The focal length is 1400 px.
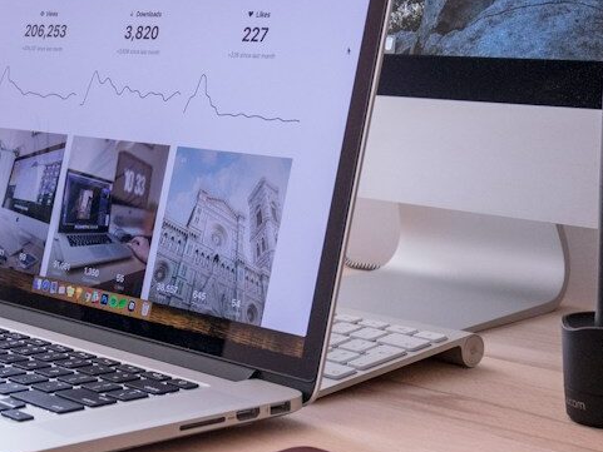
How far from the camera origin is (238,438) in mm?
703

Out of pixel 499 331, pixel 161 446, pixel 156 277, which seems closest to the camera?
pixel 161 446

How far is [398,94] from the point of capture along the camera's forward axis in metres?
1.03

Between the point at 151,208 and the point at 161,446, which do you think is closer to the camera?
the point at 161,446

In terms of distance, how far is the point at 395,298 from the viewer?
103cm

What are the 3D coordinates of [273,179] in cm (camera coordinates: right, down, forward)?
(-2, -3, 79)

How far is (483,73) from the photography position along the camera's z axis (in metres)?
0.98

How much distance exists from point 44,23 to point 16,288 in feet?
0.62

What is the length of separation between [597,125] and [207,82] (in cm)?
26

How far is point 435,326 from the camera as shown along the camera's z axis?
94 cm

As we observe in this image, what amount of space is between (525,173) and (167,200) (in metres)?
0.26

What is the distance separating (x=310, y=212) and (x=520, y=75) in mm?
255

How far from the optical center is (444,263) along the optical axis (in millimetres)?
1111

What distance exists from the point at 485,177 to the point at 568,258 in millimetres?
140

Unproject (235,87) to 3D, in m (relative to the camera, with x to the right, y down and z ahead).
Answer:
(-0.04, -0.08, 0.82)

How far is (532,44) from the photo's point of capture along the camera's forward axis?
958 millimetres

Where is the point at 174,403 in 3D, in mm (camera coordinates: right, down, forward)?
(-63, 90, 703)

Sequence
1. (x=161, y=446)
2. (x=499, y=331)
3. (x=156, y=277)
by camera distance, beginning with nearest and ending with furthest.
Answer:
(x=161, y=446)
(x=156, y=277)
(x=499, y=331)

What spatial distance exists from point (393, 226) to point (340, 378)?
1.82 ft

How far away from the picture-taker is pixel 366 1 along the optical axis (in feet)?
2.57

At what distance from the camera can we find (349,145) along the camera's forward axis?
2.51ft

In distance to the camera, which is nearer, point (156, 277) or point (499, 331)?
point (156, 277)

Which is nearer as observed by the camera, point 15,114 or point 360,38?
point 360,38
